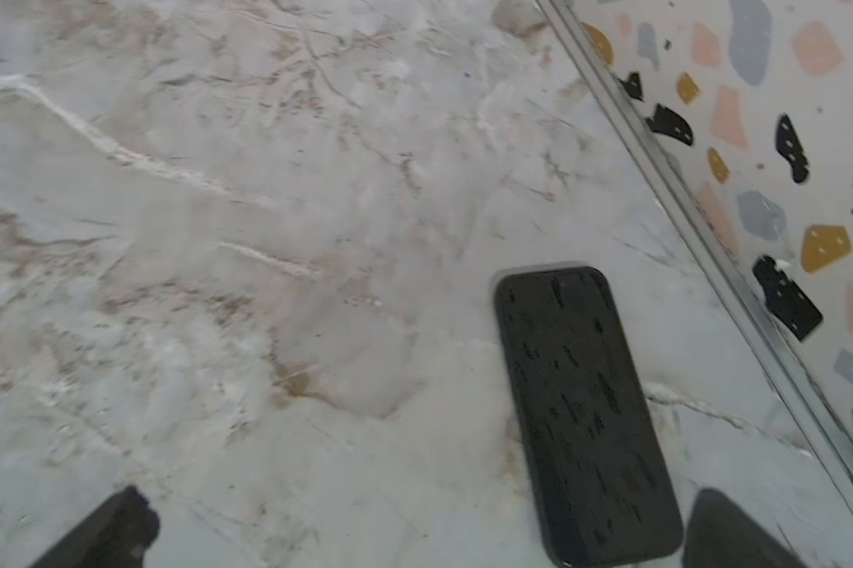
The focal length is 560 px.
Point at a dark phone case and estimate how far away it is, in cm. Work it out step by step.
Position in the image: (595, 461)
Edge pixels: (521, 429), (645, 403)
Apparent span = √((645 − 521)² + (429 − 403)²) = 127 px
True span ≈ 7.3 cm
Depth = focal length × true span ÷ apparent span = 560 × 7.3 ÷ 127 = 32.2 cm
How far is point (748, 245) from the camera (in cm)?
41.3
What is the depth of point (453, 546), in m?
0.28
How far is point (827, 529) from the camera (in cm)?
29.8
